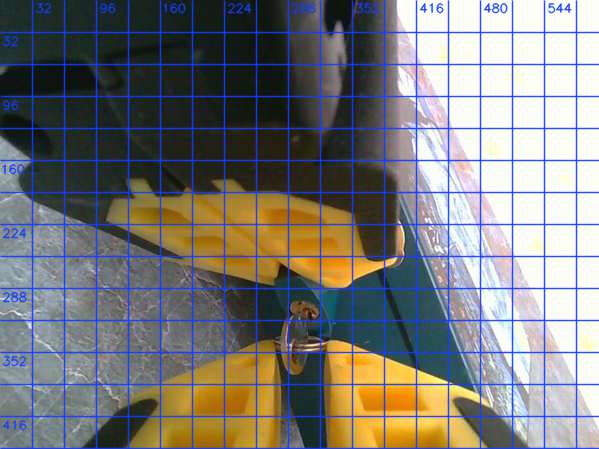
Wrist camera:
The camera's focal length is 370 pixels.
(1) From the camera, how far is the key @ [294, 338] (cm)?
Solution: 9.5 cm
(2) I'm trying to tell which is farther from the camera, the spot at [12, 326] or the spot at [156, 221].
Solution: the spot at [12, 326]
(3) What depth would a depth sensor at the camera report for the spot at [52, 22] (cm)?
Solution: 2.8 cm
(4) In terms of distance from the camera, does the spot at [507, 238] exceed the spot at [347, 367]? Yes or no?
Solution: yes
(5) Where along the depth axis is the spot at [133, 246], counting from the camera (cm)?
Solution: 15.1 cm
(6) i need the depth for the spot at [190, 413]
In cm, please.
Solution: 6.1 cm
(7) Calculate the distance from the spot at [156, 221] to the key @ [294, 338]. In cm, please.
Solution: 5.0 cm
